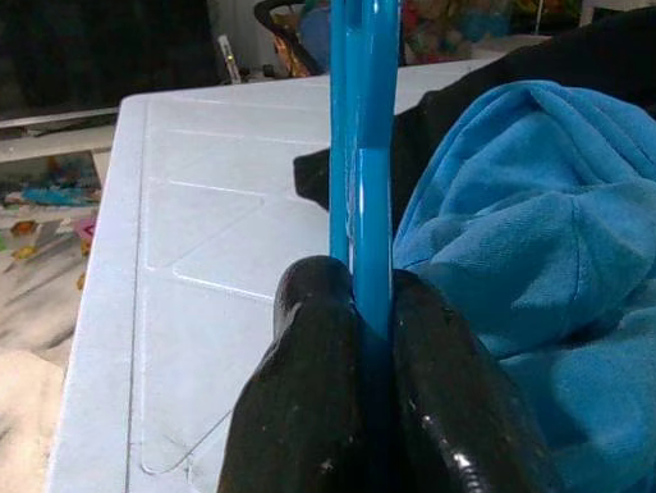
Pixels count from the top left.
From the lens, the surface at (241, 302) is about 28cm away.
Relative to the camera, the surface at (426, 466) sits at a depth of 6cm.
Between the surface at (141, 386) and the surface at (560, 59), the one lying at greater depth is the surface at (560, 59).
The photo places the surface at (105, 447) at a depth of 20cm.
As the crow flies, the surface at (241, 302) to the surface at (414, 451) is 22cm.
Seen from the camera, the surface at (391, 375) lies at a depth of 8cm.
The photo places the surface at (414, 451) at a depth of 6cm.
